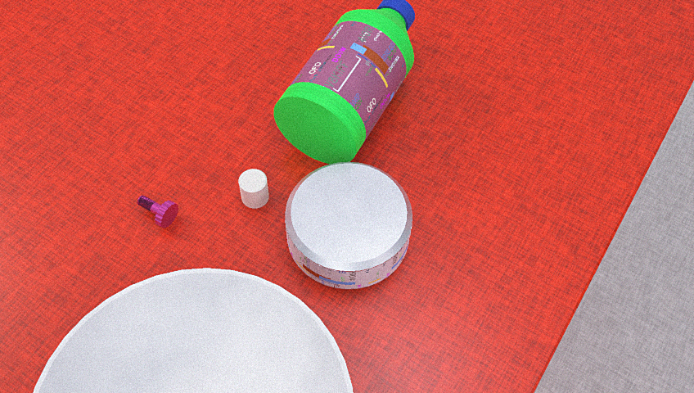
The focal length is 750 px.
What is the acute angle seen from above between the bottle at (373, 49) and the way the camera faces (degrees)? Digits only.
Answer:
26
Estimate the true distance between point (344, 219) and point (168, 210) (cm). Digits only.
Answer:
12.4
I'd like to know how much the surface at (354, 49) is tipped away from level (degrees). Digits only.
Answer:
4
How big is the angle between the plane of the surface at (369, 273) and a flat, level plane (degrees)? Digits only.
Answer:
90
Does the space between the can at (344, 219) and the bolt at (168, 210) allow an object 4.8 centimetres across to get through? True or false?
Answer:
True.
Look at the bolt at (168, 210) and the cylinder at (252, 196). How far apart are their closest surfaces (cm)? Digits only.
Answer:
4.4
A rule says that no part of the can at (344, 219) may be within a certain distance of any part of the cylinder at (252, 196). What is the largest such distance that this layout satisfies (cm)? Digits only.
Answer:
2.2
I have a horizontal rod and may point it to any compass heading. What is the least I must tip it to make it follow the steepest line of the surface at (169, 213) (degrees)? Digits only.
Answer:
89
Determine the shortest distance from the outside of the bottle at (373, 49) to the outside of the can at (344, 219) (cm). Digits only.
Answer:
0.8
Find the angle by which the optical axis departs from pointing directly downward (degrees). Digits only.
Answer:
32
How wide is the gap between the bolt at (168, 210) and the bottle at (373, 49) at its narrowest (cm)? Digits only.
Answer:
9.2
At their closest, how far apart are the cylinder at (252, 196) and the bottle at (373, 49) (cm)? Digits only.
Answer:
4.0
